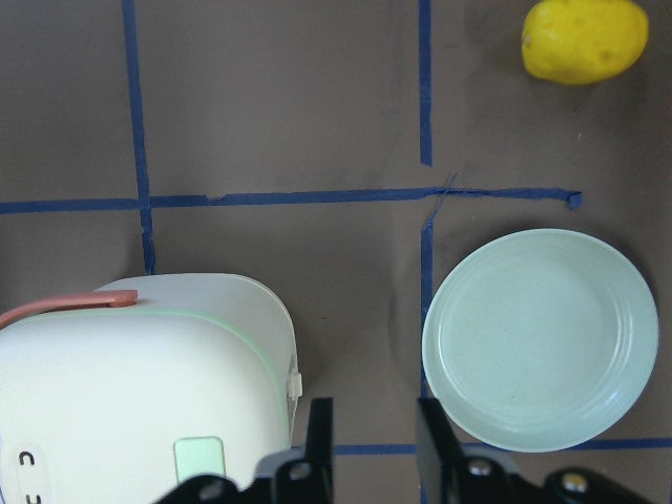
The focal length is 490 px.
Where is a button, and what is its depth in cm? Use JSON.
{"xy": [200, 456], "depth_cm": 25.6}
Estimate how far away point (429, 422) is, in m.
0.140
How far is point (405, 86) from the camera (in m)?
0.400
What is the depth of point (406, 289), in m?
0.427
